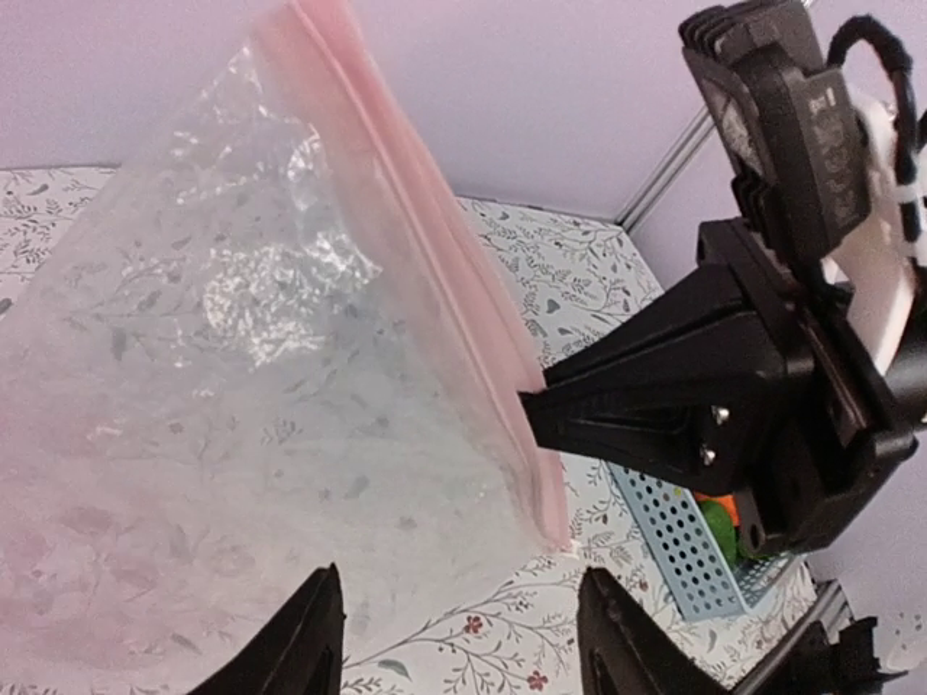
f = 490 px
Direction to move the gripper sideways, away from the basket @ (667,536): left.
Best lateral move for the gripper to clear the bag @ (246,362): right.
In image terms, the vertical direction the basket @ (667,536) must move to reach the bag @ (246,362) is up.
